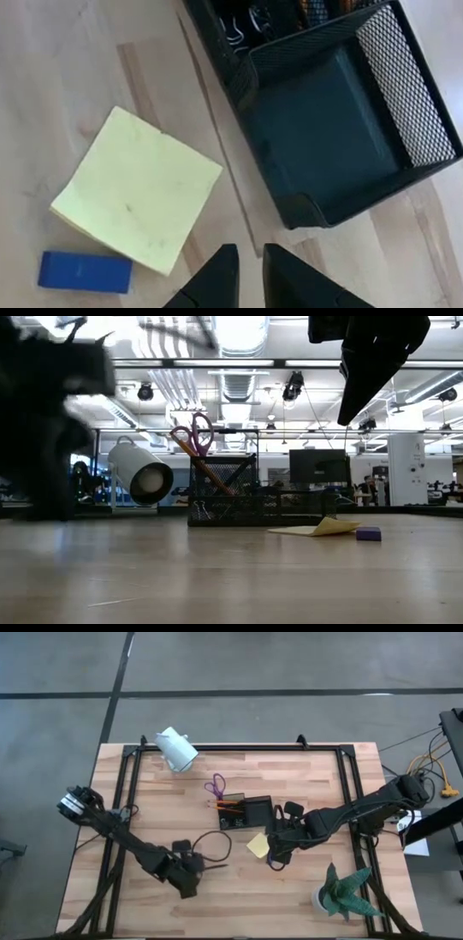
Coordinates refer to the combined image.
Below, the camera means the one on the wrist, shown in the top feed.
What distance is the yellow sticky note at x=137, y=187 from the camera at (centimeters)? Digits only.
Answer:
22.2
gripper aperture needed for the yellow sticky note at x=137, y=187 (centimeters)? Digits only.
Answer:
7.6
